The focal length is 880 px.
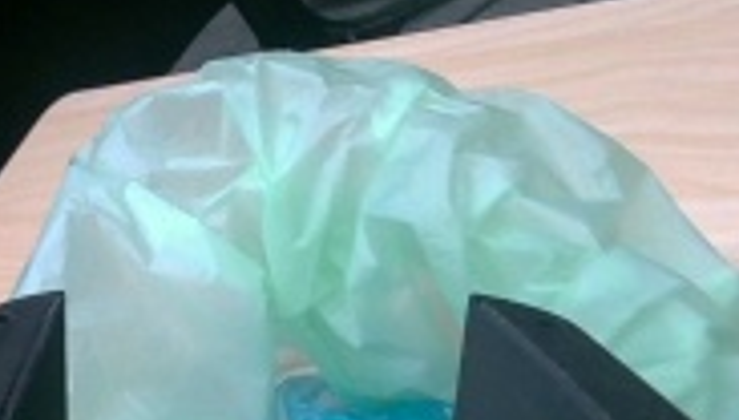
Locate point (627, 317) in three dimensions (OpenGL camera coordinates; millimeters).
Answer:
(43, -19, -164)

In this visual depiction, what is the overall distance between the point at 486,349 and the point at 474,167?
7.9cm

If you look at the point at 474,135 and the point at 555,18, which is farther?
the point at 555,18

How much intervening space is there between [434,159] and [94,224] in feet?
0.244

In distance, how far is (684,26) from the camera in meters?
0.397

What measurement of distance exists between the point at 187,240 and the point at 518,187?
0.068 meters

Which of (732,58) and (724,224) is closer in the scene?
(724,224)

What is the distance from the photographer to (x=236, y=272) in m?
0.189

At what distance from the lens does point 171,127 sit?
20.4 cm

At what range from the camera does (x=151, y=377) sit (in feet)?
0.600

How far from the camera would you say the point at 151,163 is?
0.660ft

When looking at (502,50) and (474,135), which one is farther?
(502,50)

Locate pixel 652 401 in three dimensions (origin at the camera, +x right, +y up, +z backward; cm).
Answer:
(2.5, -1.8, -8.6)

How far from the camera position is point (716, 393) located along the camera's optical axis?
6.16 inches

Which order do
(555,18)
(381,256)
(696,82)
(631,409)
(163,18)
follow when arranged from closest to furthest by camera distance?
(631,409)
(381,256)
(696,82)
(555,18)
(163,18)

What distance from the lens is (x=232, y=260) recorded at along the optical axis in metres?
0.190

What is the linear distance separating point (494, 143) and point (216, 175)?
59mm

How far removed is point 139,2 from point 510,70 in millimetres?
1242

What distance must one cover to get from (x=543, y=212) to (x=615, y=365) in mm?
86

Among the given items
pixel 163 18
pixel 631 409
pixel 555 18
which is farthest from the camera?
pixel 163 18

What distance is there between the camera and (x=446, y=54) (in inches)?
18.04

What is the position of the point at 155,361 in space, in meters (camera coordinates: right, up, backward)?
(-0.046, -0.033, -0.184)

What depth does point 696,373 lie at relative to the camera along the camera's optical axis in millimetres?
156
